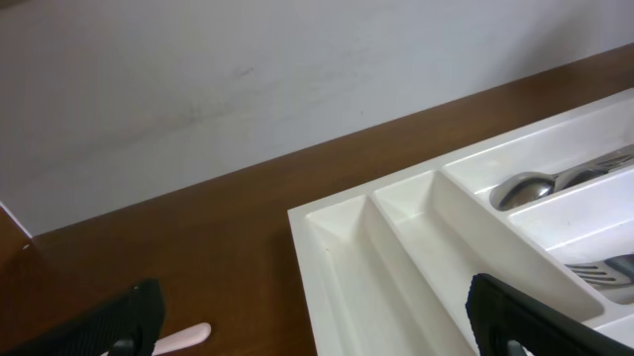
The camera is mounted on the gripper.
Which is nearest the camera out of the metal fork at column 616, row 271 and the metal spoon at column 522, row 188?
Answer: The metal fork
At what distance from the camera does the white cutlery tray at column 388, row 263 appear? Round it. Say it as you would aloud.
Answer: Thirty-three centimetres
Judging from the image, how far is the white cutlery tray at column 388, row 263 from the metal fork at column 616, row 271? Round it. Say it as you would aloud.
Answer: Eighteen centimetres
